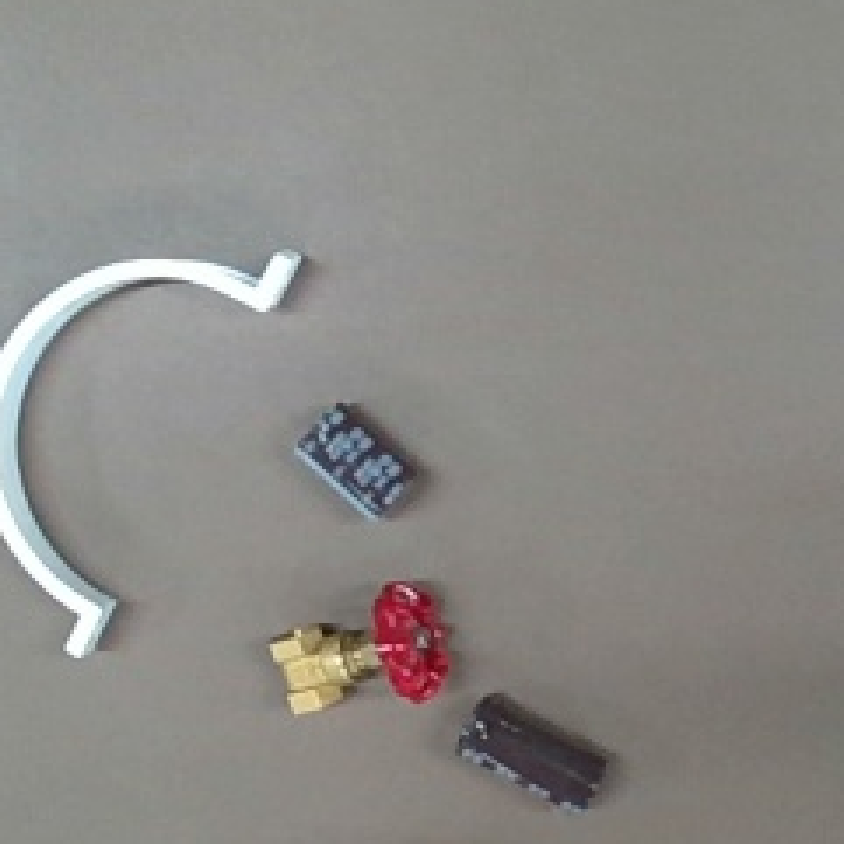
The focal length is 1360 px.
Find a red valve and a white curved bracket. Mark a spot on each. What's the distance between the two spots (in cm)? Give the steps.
Red valve: at (411, 632), depth ≈ 56.9 cm
White curved bracket: at (260, 292), depth ≈ 56.9 cm
Offset in the image plane ≈ 15.6 cm
Depth offset = 56.9 − 56.9 = 0.0 cm
Total distance = √(offset in the image plane² + depth offset²) = √(15.6² + 0.0²) = 15.6 cm
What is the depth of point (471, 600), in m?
0.606
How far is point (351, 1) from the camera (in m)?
0.574
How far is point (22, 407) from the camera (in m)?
0.602
